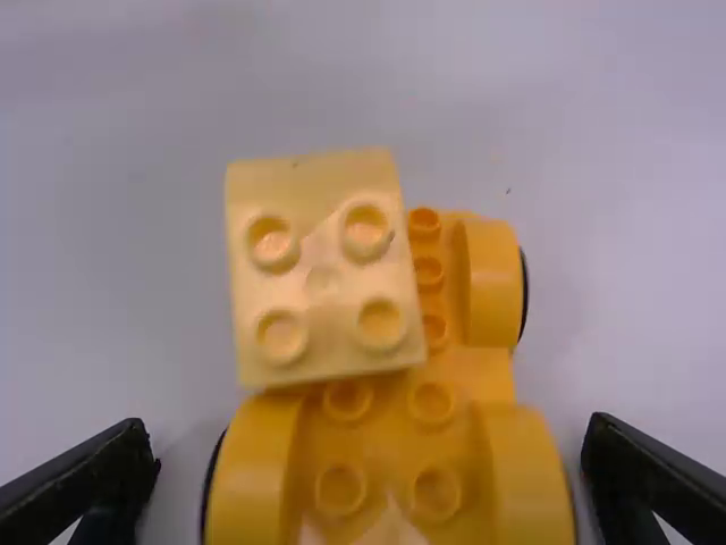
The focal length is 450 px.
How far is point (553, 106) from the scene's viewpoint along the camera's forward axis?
0.182 meters

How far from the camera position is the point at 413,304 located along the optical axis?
8.2 cm

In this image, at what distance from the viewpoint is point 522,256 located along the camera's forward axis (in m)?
0.133

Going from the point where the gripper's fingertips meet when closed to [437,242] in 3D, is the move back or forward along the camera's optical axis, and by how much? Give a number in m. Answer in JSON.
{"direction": "forward", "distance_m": 0.019}

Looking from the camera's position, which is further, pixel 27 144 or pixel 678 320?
pixel 27 144

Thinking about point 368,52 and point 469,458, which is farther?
point 368,52

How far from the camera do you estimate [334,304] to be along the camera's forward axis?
81mm

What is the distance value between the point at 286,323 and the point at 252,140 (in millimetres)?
116

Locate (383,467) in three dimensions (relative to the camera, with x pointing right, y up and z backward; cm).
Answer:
(0.3, -3.4, -8.0)

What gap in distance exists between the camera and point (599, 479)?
3.47 inches

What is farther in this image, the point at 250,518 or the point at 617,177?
the point at 617,177

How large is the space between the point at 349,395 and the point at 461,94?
0.149 metres

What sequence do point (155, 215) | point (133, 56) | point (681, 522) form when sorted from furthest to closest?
point (133, 56) → point (155, 215) → point (681, 522)

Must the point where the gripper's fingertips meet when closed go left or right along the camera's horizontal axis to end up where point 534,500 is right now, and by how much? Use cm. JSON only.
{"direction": "right", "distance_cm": 2.7}

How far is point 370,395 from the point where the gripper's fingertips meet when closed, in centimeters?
1.5

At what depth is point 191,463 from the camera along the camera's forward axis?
100 mm

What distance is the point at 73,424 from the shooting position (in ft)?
0.349

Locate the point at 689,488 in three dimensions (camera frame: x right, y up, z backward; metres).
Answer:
(0.047, -0.031, -0.064)

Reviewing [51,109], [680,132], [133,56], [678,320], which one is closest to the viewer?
[678,320]

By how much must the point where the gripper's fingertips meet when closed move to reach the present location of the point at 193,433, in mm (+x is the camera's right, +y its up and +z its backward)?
(-41, -2, -10)

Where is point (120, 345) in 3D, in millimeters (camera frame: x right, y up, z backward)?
(-66, -18, -119)

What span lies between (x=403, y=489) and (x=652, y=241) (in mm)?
113

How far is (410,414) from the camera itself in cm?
8.3

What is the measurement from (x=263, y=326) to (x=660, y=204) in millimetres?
138

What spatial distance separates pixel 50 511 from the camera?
0.067 m

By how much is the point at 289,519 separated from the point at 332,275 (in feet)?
0.137

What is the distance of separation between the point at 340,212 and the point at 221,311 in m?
0.058
